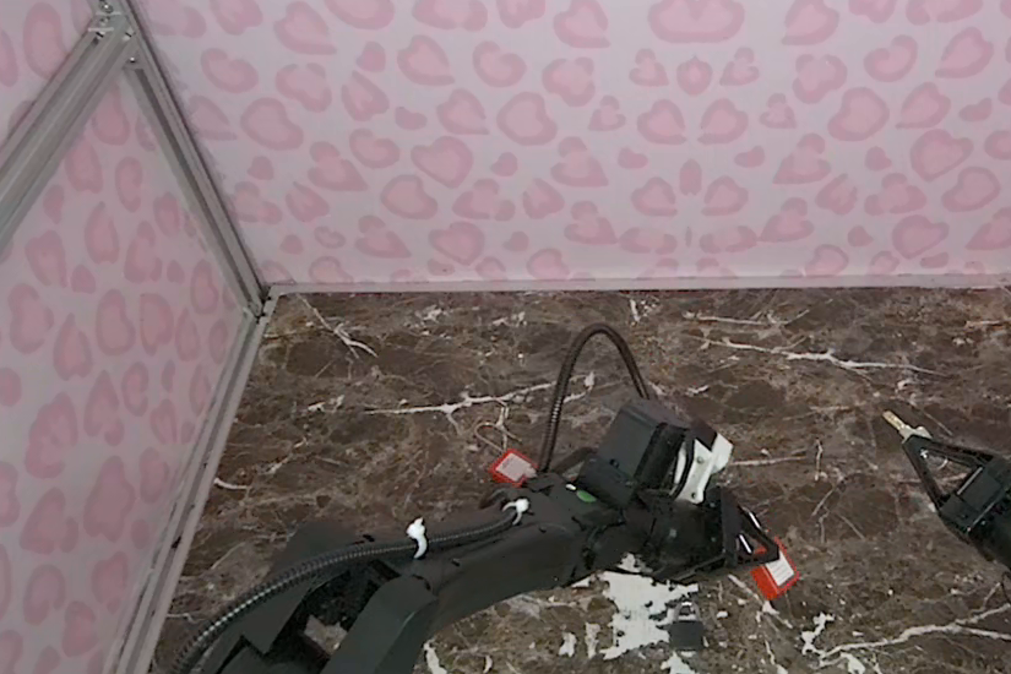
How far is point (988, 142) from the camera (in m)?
1.106
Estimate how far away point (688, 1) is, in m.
0.974
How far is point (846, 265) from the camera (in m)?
1.259
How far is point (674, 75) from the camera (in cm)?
103.9
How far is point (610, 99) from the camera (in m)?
1.059
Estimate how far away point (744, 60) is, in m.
1.024
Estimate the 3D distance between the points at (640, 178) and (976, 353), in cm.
47.5
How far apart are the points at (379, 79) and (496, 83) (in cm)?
13.2
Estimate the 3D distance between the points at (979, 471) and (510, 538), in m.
0.367
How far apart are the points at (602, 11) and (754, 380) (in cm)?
46.2
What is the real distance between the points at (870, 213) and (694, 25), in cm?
35.3
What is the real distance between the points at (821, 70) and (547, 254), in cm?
43.1
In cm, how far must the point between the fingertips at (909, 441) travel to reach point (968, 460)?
5.6
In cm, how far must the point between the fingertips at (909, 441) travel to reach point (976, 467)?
6.4
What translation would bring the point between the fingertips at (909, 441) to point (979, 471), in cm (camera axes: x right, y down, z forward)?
3.8, 1.8, -5.5
